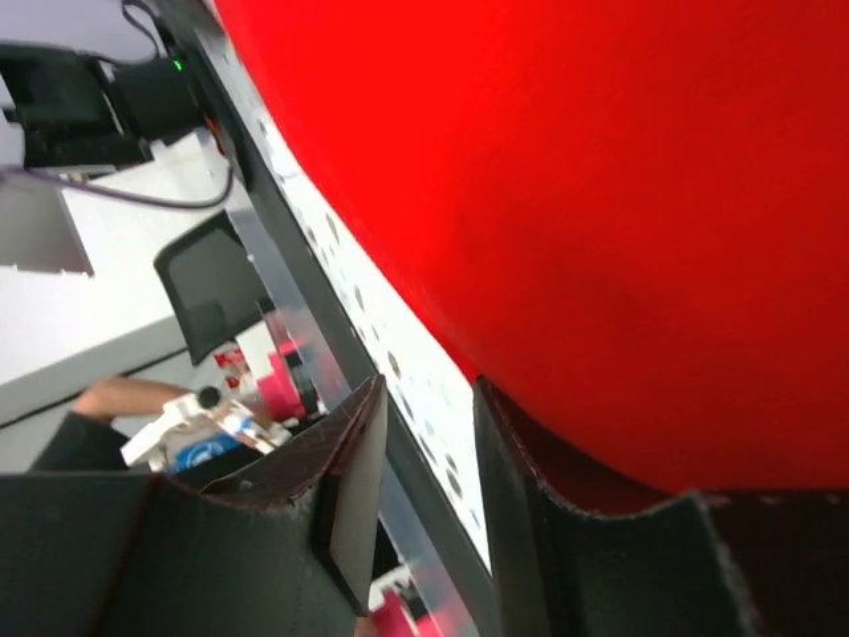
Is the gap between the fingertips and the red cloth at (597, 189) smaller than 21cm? yes
